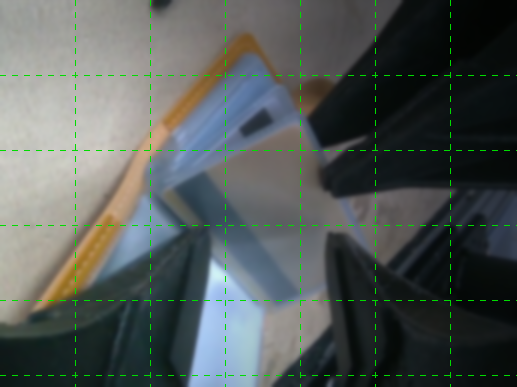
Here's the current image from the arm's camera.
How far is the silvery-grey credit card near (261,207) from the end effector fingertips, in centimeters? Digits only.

1.3

